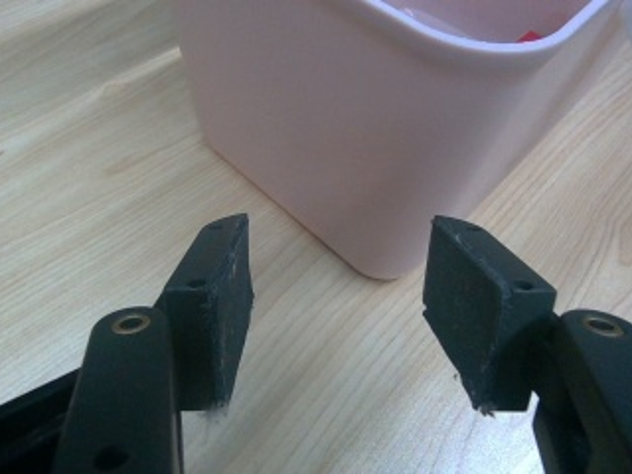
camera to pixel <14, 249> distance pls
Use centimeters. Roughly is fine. About 20 cm.
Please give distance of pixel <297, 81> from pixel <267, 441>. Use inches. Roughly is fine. About 5 in.
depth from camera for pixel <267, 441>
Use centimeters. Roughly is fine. About 17 cm.
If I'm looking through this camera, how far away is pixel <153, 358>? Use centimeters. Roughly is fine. About 6 cm.
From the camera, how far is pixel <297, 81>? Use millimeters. About 146 mm.
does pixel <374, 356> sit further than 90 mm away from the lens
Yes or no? Yes.
